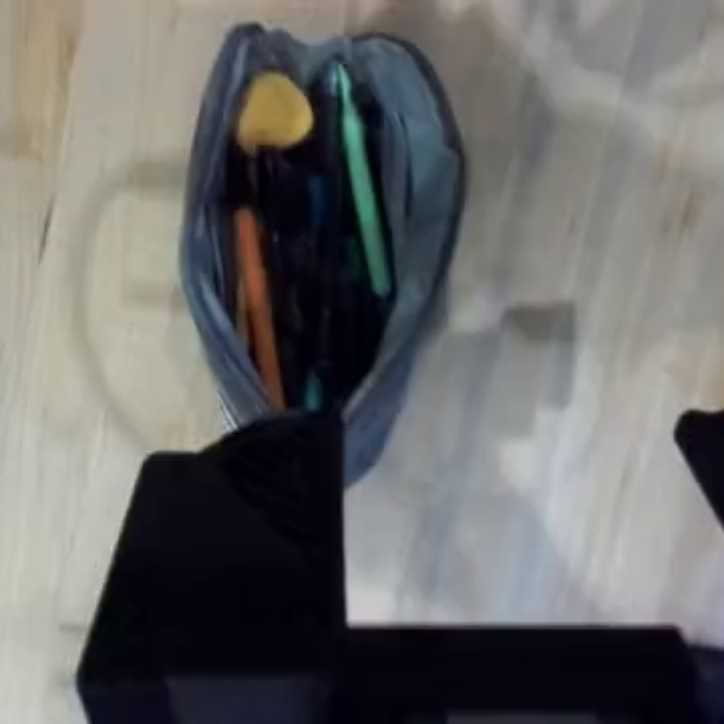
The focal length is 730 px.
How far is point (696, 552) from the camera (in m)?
0.42
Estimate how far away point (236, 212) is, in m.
0.35
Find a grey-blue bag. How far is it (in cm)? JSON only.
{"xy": [411, 182], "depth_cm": 33.7}
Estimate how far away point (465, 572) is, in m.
0.42
